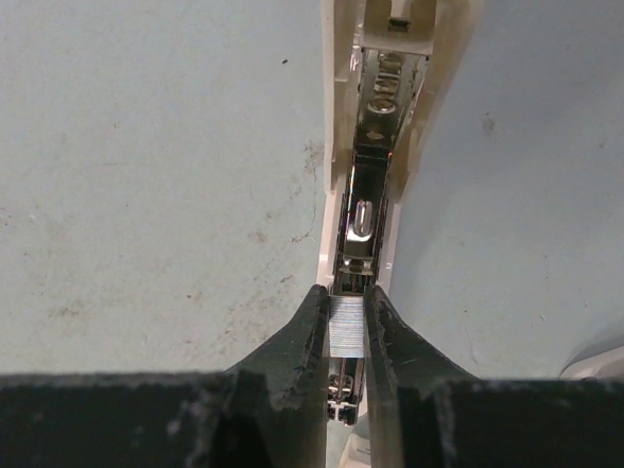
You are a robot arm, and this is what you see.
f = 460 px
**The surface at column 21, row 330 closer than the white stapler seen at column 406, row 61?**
no

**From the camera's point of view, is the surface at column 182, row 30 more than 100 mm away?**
yes

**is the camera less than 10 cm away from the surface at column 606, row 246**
no

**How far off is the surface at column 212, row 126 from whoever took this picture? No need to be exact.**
19 cm

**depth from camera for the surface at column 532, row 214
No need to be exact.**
18 cm

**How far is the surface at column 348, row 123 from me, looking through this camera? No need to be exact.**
12 cm

